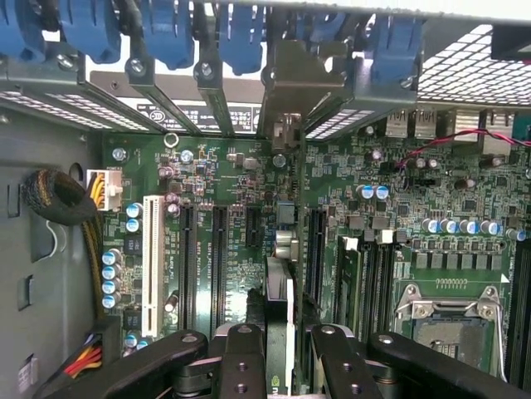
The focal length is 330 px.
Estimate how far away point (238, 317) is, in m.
0.213
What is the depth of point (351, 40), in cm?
9.4
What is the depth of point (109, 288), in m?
0.200
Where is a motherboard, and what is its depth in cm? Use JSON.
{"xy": [410, 241], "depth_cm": 21.6}
